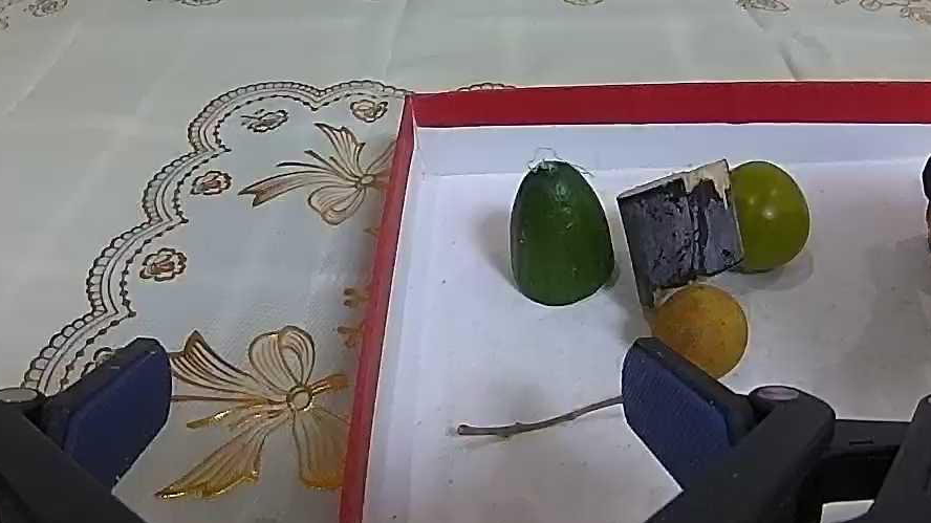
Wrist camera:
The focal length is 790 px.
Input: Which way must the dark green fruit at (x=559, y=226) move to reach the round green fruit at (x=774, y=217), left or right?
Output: right
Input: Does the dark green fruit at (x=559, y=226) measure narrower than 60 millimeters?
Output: Yes
